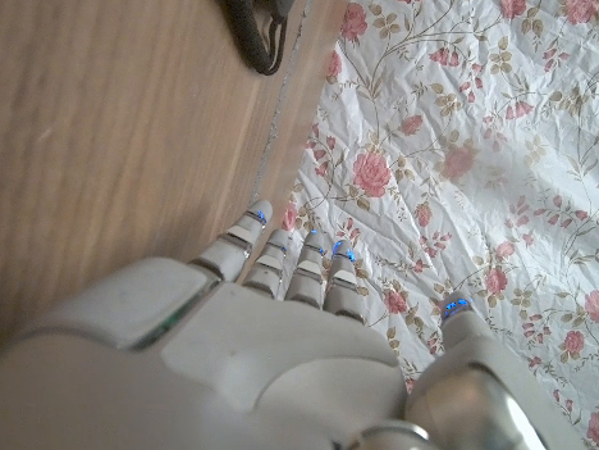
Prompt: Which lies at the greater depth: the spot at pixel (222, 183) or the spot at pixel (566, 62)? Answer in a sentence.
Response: Of the spot at pixel (222, 183) and the spot at pixel (566, 62), the one sitting further away is the spot at pixel (566, 62).

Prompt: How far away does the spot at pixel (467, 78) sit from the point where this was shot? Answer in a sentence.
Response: Along the camera's viewing axis, the spot at pixel (467, 78) is 51.1 centimeters out.

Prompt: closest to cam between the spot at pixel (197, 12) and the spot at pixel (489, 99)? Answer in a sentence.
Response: Depth-wise, of the spot at pixel (197, 12) and the spot at pixel (489, 99), the nearer is the spot at pixel (197, 12).

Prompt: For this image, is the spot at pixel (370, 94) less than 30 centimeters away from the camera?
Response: No.

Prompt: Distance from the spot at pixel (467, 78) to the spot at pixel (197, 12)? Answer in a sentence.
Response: Measured point to point, the spot at pixel (197, 12) and the spot at pixel (467, 78) are 54.5 centimeters apart.

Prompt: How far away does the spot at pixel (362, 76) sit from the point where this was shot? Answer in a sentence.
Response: In camera coordinates, the spot at pixel (362, 76) has a depth of 55.0 centimeters.

